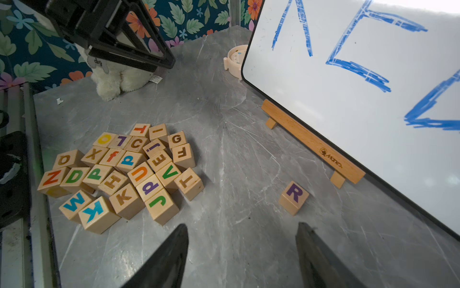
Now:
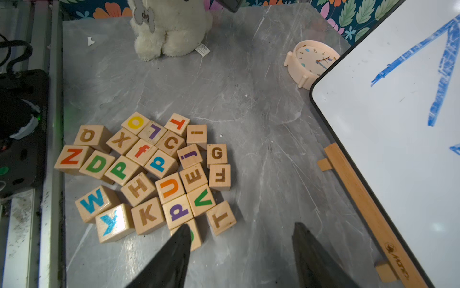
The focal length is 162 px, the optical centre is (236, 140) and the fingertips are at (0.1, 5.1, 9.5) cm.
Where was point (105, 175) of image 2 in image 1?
[83, 182]
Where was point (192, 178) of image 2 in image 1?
[158, 161]
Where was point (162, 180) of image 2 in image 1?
[133, 170]
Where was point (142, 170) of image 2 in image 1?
[114, 168]
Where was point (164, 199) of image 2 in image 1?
[136, 182]
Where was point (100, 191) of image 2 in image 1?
[80, 193]
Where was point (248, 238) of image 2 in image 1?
[218, 194]
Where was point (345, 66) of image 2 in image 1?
[254, 46]
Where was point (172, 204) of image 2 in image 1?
[144, 184]
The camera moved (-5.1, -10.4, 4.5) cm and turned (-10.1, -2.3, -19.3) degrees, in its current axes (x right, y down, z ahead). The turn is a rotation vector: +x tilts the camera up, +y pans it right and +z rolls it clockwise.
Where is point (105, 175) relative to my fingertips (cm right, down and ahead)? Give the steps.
In image 1: (83, 182)
Lens distortion: small
Without the rotation = (83, 182) rotated by (10.1, 2.3, 19.3) degrees = (95, 103)
Shift in y = 103 - 175 = -72 px
Pixels from centre = 103 - 140 = -37 px
Depth = (focal length · move down - pixels from centre · move ahead) / shift = (162 · (-10.4) - (-37) · 4.5) / (-72) = (-1684.8 - (-166.5)) / (-72) = -1518.3 / (-72) = 21.1 cm
Right of the camera ≈ -17.2 cm
Down from the camera ≈ 4.2 cm
Offset = (right, down, depth) - fingertips = (-17.2, 4.2, 21.1) - (0.1, 5.1, 9.5) = (-17.3, -0.9, 11.6) cm
Between the fingers? no
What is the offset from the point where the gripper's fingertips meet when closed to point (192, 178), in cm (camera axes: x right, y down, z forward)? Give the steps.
In image 1: (158, 161)
Lens distortion: small
Without the rotation = (158, 161) rotated by (10.1, 2.3, 19.3) degrees = (168, 107)
Shift in y = 107 - 178 = -71 px
Pixels from centre = 107 - 140 = -33 px
Depth = (focal length · move down - pixels from centre · move ahead) / shift = (162 · (-10.4) - (-33) · 4.5) / (-71) = (-1684.8 - (-148.5)) / (-71) = -1536.3 / (-71) = 21.6 cm
Right of the camera ≈ -5.8 cm
Down from the camera ≈ 4.7 cm
Offset = (right, down, depth) - fingertips = (-5.8, 4.7, 21.6) - (0.1, 5.1, 9.5) = (-5.9, -0.4, 12.1) cm
Between the fingers? no
